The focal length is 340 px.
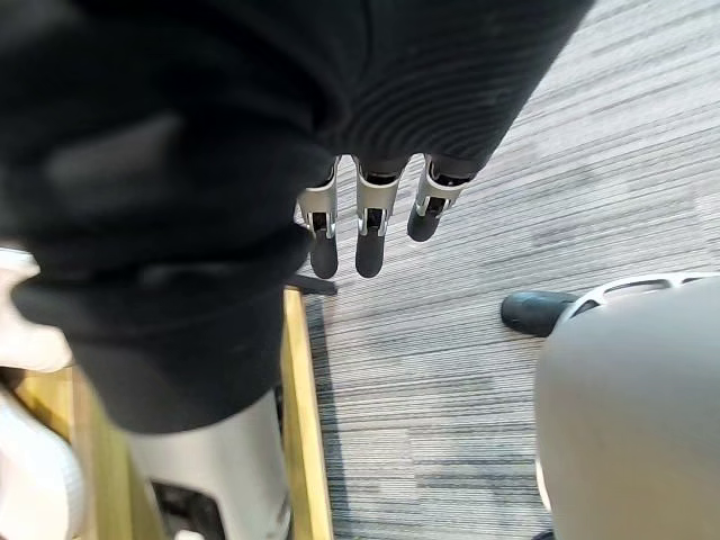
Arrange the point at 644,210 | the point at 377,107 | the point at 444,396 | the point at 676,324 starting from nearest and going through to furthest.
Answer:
the point at 377,107 < the point at 676,324 < the point at 644,210 < the point at 444,396

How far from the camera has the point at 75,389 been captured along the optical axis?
0.29m

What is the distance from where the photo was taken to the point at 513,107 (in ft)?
0.23

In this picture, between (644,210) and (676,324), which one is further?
(644,210)

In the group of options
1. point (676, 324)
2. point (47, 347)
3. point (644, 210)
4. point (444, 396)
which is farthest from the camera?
point (444, 396)

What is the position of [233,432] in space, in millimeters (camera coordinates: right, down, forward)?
(-20, 26, 60)

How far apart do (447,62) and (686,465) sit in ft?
0.55

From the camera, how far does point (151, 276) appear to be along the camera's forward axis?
4.7 centimetres

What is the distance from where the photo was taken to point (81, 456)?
0.28 metres

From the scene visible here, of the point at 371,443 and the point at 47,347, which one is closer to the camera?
the point at 47,347

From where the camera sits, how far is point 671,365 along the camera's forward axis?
14.0 cm

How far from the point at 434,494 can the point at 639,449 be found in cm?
52.0

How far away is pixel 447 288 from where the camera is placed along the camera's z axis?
0.59m

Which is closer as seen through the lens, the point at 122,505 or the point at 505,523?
the point at 122,505

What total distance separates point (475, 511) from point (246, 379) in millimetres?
635

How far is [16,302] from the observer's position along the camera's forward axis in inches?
1.94

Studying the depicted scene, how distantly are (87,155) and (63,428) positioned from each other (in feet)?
1.17

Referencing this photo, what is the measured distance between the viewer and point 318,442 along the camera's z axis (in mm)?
582

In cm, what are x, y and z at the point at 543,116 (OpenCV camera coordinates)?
(30.4, -26.1, 53.2)

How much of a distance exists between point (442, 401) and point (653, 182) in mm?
441

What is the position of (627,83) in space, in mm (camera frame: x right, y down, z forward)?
(400, -288, 485)

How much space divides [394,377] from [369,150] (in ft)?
1.92

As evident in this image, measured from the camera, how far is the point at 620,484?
14.8 cm
